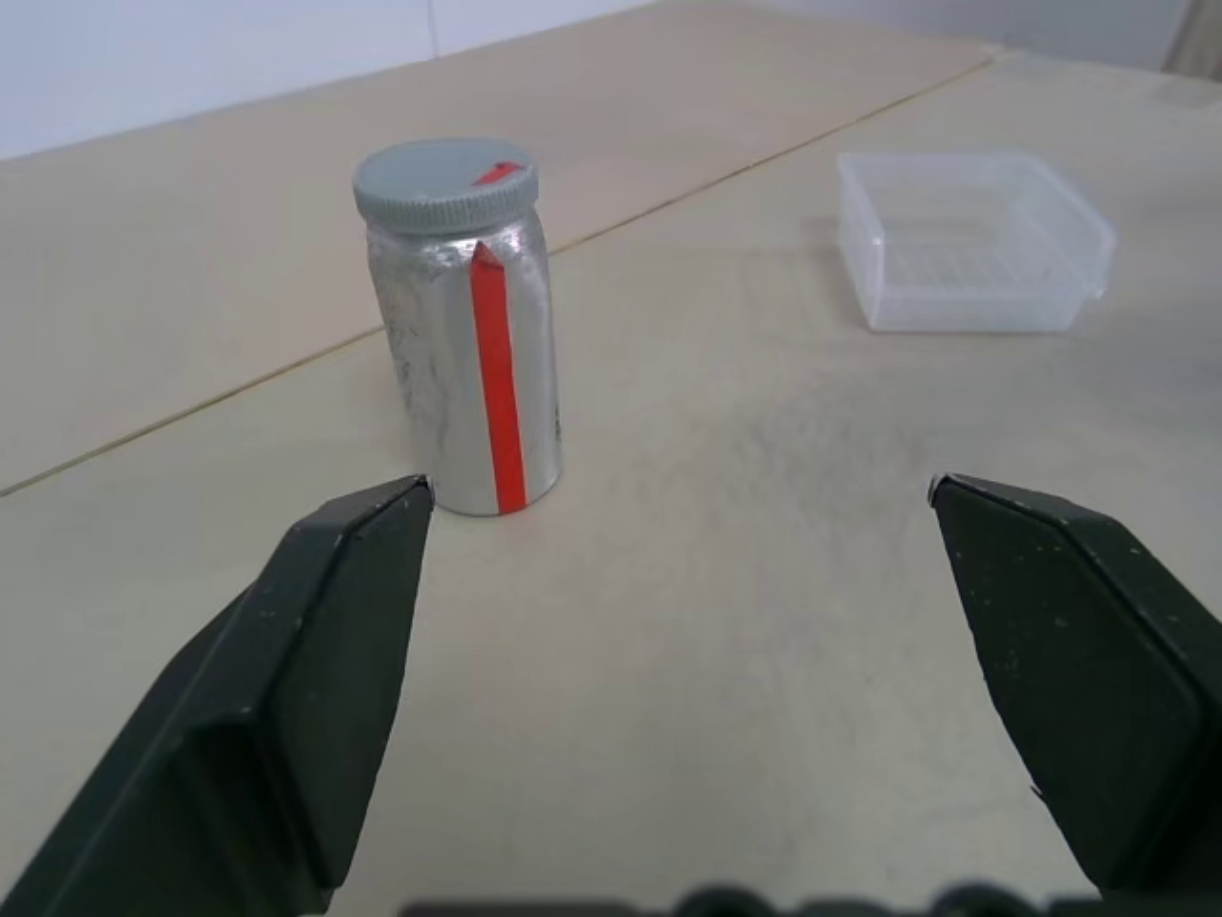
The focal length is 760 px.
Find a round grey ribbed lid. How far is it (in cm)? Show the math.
Position in the image: (426, 186)
Edge pixels: (354, 191), (537, 182)
Size in the image = √((537 - 354)² + (191 - 182)²) = 183 px
True size ≈ 5.0 cm
Distance from the camera = focal length × true size / size in the image = 760 × 5.0 / 183 = 20.8 cm
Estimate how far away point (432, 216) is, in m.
0.201
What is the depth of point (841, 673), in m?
0.209
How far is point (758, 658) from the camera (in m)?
0.214
